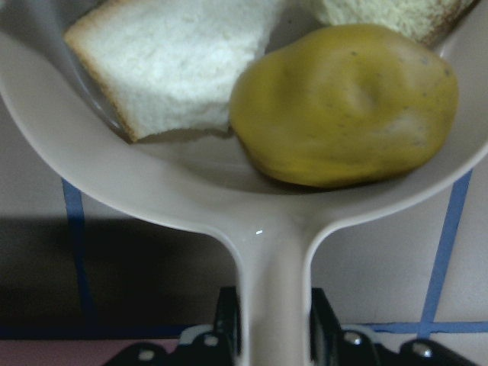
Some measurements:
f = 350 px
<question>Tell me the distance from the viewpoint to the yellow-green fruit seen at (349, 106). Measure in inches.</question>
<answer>6 in</answer>
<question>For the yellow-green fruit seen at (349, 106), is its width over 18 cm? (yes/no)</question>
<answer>no</answer>
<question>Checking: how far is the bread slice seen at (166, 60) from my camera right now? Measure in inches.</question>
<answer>7 in</answer>
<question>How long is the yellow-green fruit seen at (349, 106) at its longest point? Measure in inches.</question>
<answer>4 in</answer>
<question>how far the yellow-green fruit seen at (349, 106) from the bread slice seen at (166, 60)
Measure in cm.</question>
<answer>10 cm</answer>
